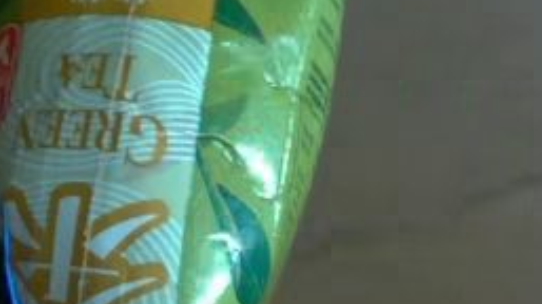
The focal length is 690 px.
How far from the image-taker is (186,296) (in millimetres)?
75

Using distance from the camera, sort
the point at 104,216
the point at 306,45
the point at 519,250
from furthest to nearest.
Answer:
the point at 519,250 → the point at 306,45 → the point at 104,216

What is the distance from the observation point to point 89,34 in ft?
0.268

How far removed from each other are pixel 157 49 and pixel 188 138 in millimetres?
12

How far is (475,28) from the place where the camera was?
0.265 metres

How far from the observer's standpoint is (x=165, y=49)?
0.083 m

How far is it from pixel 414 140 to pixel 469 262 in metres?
0.056

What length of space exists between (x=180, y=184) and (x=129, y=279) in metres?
0.013

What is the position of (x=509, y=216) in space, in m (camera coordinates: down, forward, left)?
(0.025, 0.285, -0.088)

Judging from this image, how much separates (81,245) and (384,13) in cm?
20.7

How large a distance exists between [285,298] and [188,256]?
0.220 meters

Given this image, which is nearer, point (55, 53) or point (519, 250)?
point (55, 53)

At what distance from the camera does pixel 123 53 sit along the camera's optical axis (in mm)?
81

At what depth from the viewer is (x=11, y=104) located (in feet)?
0.258

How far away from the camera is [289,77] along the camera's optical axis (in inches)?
3.61

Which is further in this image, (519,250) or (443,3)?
(519,250)

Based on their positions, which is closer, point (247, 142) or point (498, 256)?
point (247, 142)

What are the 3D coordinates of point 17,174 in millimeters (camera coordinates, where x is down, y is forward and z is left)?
(2, 75, 29)

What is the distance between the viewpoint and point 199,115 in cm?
8.3

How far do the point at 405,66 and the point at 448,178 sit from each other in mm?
47

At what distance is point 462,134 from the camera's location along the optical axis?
0.276 metres

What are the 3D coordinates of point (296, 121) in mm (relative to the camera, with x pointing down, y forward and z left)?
(-4, 92, -3)

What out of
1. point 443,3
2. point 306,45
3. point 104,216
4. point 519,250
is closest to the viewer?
point 104,216
